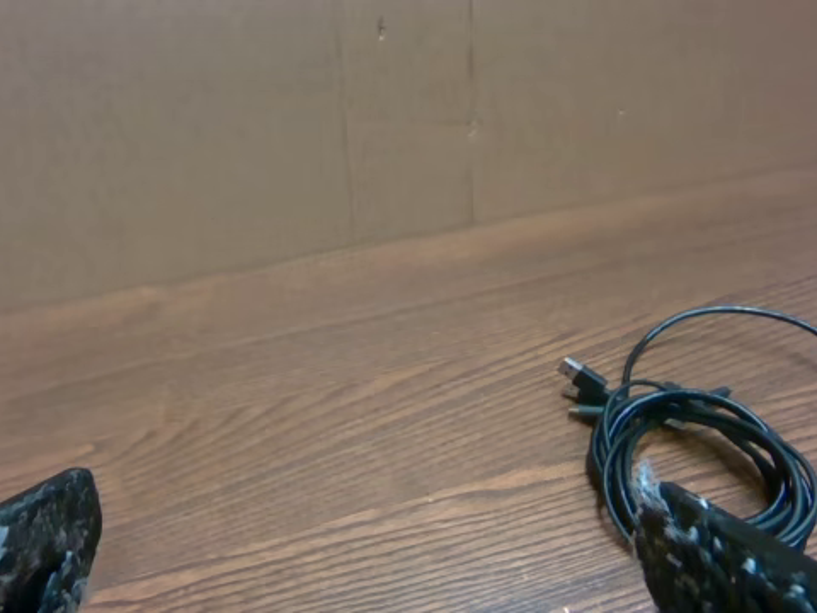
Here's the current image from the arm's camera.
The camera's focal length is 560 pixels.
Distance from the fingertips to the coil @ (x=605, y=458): 25.1 cm.
